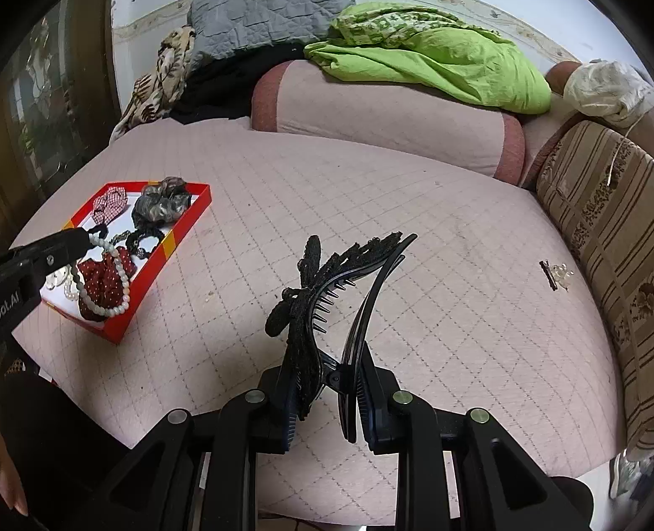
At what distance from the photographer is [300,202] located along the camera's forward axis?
1.265ft

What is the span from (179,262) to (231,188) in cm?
17.6

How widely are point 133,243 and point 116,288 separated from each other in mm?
92

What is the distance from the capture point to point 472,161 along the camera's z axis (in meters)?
0.584

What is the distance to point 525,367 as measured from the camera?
0.213m

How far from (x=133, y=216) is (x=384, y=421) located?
366 millimetres

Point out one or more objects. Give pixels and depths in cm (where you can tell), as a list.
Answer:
- small hair pin [556,274]
- striped cushion [614,226]
- black butterfly hair clip [325,285]: 11.5 cm

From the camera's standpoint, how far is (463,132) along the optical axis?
544 mm

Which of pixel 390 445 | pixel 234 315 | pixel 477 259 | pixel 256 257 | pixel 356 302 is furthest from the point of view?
pixel 477 259

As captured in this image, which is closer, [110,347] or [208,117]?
[110,347]

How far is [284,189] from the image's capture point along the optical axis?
408 mm

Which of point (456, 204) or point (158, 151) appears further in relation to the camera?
point (158, 151)

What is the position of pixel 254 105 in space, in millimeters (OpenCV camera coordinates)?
(-206, -466, 623)

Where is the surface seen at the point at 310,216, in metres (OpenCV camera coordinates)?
(-0.023, -0.069, 0.363)

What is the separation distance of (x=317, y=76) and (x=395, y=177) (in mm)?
380

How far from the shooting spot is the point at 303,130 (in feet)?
2.071

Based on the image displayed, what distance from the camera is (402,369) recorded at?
21.8 centimetres

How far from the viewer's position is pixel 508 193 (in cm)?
52.6
